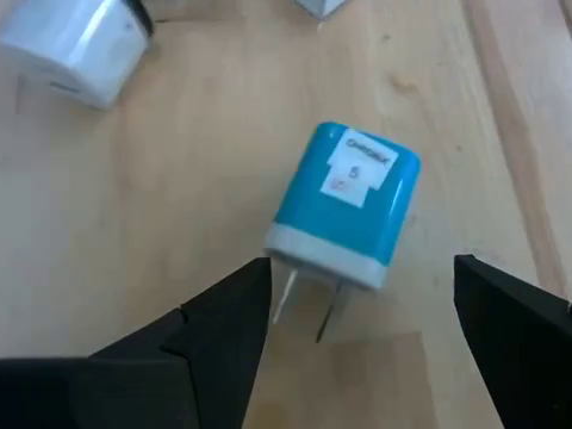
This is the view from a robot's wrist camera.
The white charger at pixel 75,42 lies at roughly 11.4 cm from the camera.
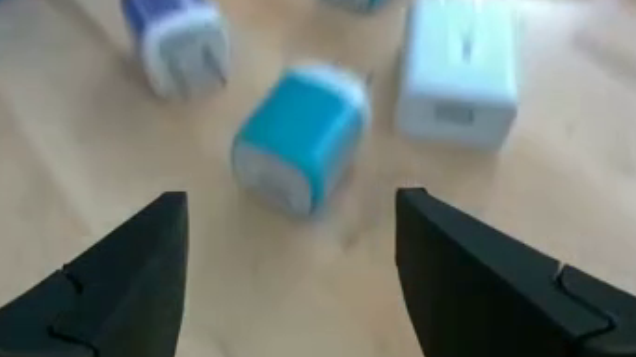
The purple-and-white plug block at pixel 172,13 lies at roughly 20.3 cm from the camera.
